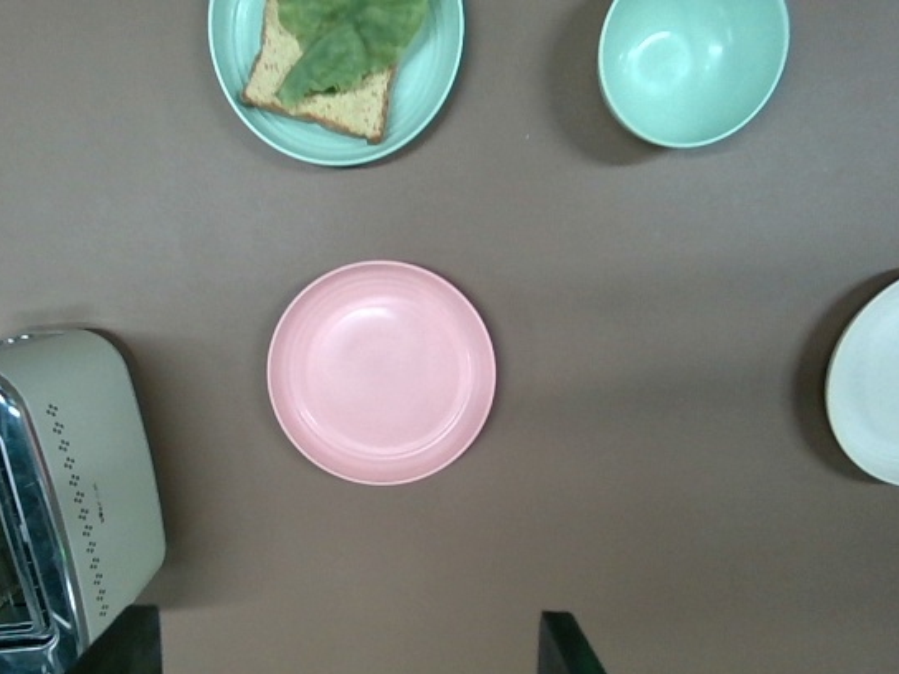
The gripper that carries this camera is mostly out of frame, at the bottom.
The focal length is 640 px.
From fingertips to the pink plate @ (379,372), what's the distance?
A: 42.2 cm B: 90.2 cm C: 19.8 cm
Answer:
A: 42.2 cm
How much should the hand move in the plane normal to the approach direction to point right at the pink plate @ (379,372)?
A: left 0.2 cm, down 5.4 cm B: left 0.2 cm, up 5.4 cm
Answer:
B: left 0.2 cm, up 5.4 cm
